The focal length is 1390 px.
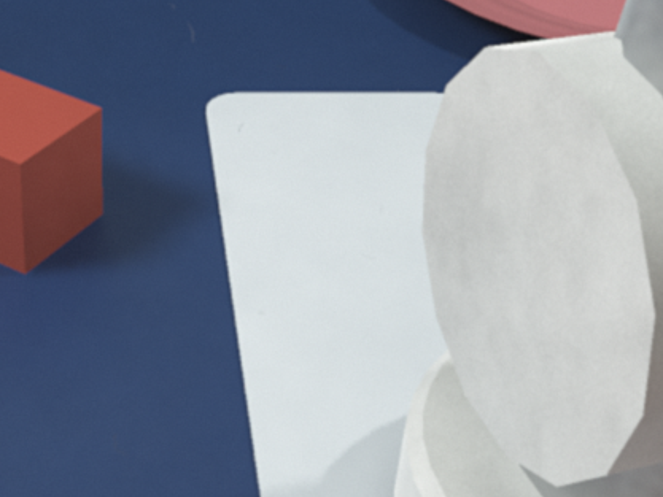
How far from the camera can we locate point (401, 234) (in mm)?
513

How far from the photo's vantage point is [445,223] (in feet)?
1.149

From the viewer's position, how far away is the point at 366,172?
0.545 m

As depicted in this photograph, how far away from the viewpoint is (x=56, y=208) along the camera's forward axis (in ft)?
1.567

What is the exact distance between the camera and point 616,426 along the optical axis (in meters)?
0.292

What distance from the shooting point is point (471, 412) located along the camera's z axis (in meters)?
0.385

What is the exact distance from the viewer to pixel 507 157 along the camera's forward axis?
31.6 cm

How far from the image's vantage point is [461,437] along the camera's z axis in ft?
1.233
